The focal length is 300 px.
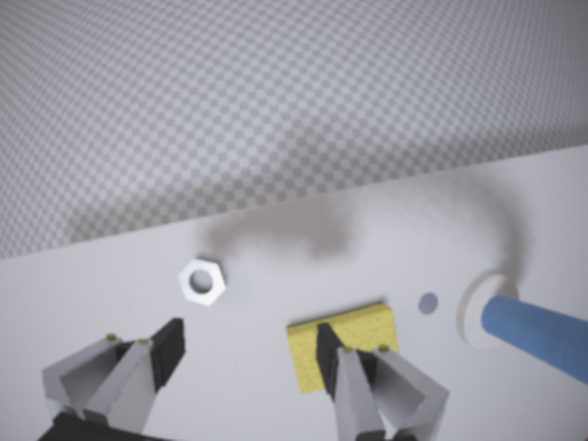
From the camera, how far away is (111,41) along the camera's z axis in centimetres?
93.4

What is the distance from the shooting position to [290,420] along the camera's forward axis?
11.17 inches

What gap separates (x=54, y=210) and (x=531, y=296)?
138.2 centimetres

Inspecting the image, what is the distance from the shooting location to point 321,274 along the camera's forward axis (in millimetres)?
288

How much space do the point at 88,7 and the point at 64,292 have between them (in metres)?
1.429

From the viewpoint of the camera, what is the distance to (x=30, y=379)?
258 mm

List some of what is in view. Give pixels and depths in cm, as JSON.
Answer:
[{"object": "sponge", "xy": [352, 331], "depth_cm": 25.9}, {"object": "nut", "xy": [193, 287], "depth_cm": 26.8}, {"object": "coin", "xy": [429, 303], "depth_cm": 29.4}]

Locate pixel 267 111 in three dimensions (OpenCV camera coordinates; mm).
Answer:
(-87, -369, 978)

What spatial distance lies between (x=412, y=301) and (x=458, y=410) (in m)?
0.184

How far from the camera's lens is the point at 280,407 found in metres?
0.283

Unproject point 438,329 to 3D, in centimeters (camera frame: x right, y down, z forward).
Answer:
(16.2, 12.2, 29.7)

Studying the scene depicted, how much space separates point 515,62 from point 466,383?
4.985 ft

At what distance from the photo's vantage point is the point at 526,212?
12.15 inches

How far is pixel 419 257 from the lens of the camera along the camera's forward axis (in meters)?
0.296

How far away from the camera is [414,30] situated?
1028 mm
